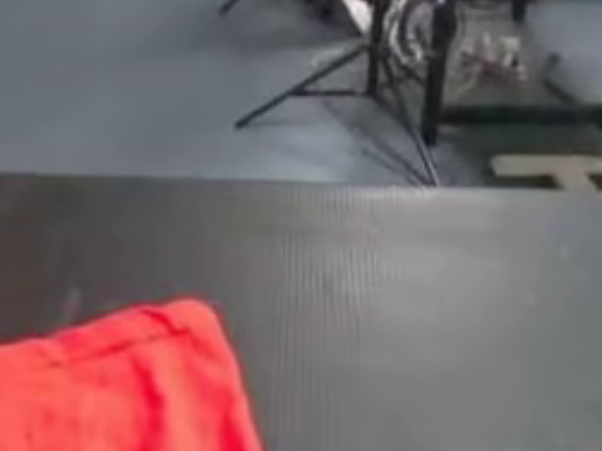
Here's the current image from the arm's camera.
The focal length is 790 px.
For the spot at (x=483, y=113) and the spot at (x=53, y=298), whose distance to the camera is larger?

The spot at (x=483, y=113)

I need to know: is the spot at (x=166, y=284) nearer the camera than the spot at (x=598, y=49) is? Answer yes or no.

Yes

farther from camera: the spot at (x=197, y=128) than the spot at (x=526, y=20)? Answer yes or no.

No

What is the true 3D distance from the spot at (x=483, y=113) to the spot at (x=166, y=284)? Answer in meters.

2.08 meters

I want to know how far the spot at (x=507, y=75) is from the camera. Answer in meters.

2.54 meters

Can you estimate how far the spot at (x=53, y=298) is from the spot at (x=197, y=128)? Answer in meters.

2.04 meters

